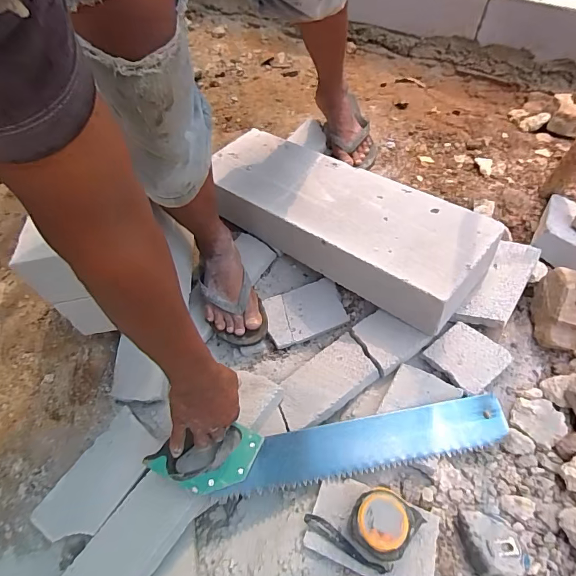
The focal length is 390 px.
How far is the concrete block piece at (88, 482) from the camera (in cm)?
63.1
